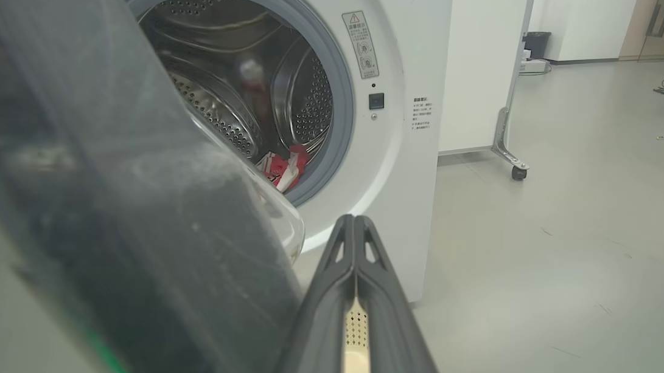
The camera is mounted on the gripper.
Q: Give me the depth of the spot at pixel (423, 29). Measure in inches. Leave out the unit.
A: 13.8
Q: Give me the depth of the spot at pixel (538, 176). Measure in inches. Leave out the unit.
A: 41.2
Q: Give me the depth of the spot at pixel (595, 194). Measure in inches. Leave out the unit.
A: 36.4
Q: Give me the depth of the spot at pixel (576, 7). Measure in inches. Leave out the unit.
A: 86.9
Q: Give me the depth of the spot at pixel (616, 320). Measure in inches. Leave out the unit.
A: 21.8
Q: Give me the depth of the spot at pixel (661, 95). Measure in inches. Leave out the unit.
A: 69.8
